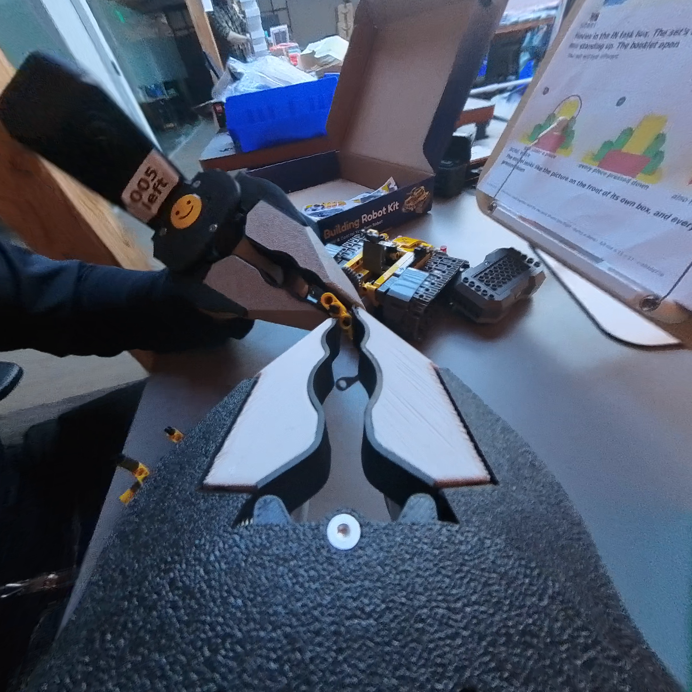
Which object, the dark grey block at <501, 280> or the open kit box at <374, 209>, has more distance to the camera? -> the open kit box
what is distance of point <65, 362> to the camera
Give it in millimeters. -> roughly 1458 mm
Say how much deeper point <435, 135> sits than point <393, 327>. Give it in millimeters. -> roughly 140 mm
